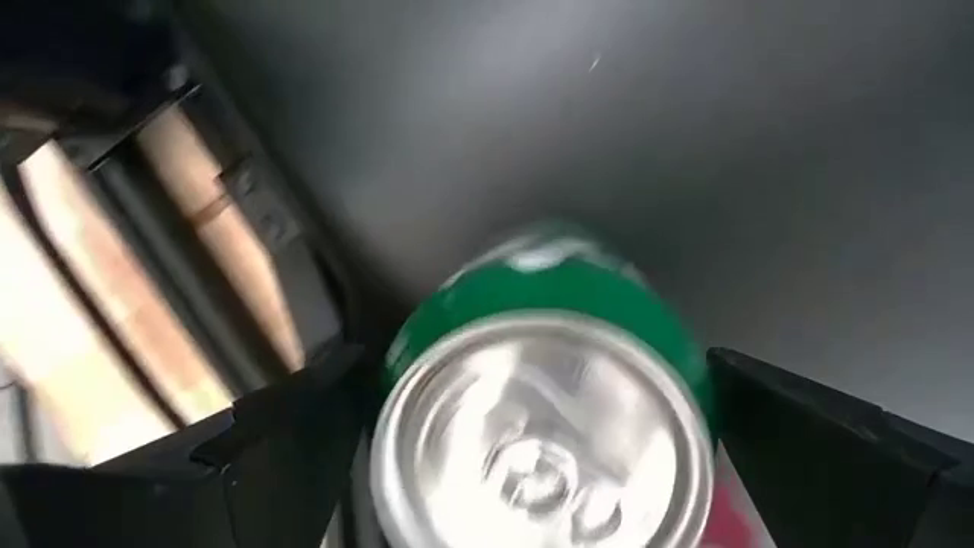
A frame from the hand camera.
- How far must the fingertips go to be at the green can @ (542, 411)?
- 28mm
